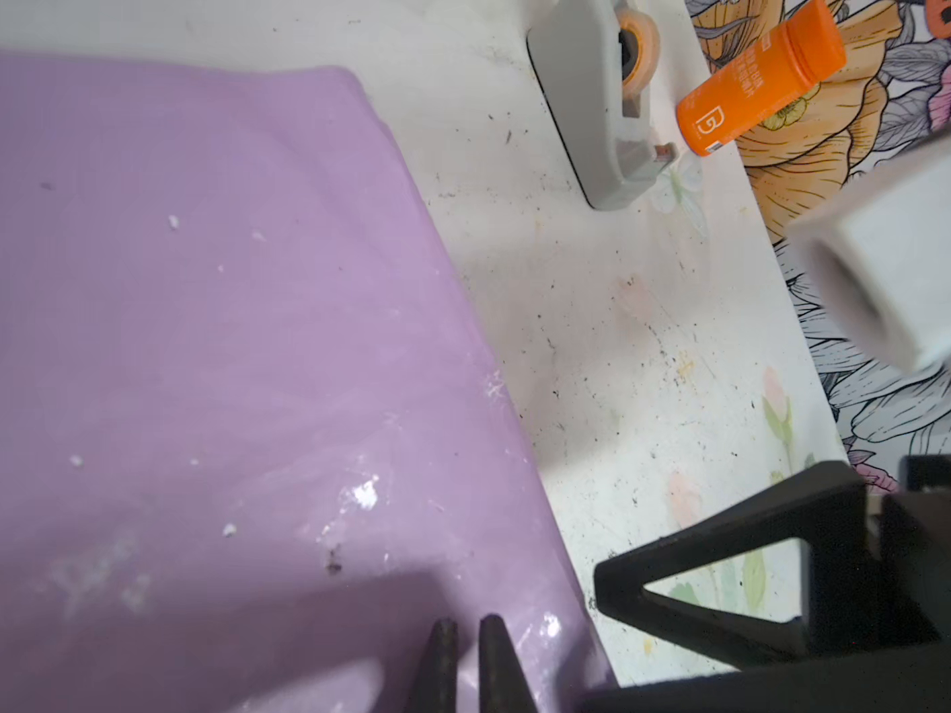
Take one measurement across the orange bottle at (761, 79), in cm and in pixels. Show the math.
Actual span ≈ 5.1 cm
Opposite edges: (741, 53), (782, 106)
Span in the image = √((782 − 741)² + (106 − 53)²) = 67 px
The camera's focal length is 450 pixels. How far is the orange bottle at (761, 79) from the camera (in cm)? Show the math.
Depth = focal length × actual span / span in the image = 450 × 5.1 / 67 = 34.3 cm
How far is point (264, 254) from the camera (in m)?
0.086
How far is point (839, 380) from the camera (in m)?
0.529
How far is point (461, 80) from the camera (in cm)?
25.1
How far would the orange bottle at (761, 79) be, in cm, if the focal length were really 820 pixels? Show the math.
Depth = focal length × actual span / span in the image = 820 × 5.1 / 67 = 62.4 cm
